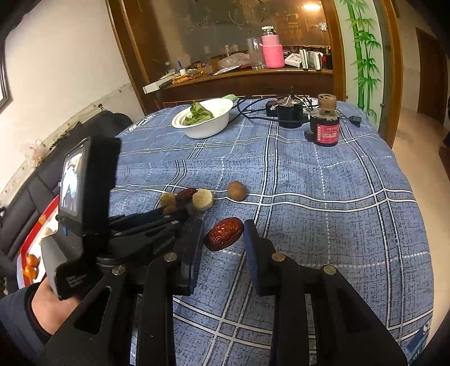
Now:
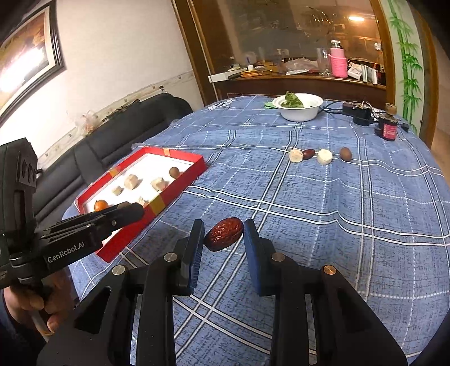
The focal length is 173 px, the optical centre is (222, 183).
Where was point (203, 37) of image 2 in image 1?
[136, 46]
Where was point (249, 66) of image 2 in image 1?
[181, 70]
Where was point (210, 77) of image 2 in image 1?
[144, 87]
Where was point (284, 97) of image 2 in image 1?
[189, 109]
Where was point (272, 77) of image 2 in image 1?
[202, 79]
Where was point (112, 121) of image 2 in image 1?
[58, 148]
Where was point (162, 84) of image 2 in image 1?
[102, 100]
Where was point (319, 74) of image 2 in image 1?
[252, 68]
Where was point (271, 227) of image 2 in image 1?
hidden
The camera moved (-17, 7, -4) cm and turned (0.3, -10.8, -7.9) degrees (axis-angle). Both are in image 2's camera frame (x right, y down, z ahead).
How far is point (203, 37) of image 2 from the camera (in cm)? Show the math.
Same point in image 1: (136, 46)
Lens distortion: too large to triangulate
Depth: about 98.5 cm
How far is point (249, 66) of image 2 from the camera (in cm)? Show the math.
Same point in image 1: (181, 70)
Lens distortion: too large to triangulate
Depth: about 97.9 cm
